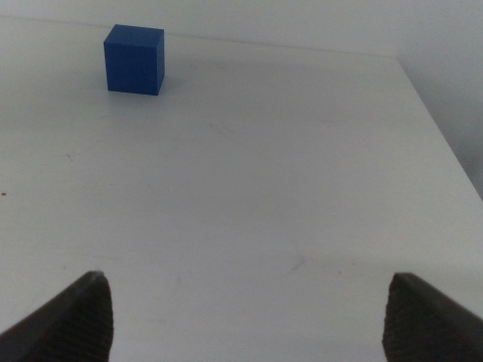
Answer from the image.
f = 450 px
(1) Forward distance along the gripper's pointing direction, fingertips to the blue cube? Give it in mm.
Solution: 359 mm
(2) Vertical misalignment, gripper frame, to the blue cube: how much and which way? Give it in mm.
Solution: up by 47 mm
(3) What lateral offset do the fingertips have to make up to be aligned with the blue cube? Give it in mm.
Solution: left by 97 mm
